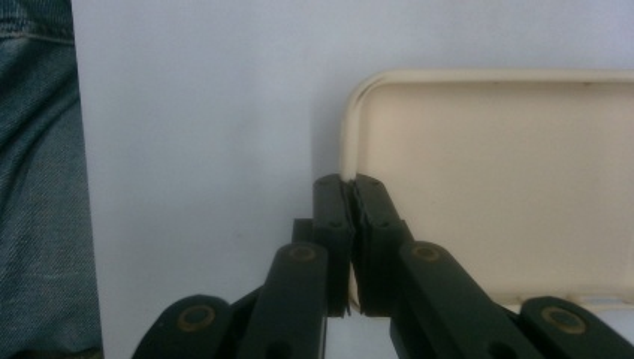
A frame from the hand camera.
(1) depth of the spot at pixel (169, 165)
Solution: 12.6 cm.
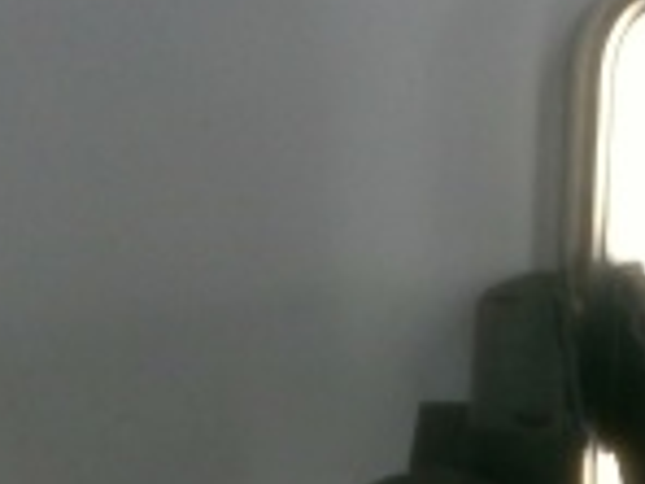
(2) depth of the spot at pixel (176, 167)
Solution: 10.7 cm.
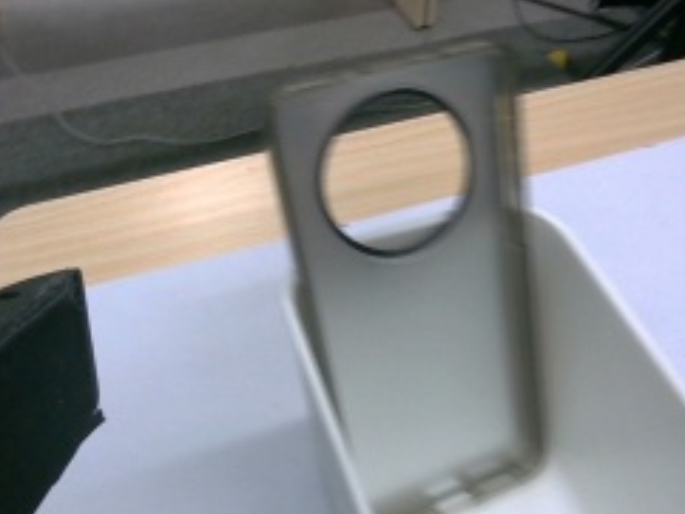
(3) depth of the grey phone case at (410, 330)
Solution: 20.2 cm.
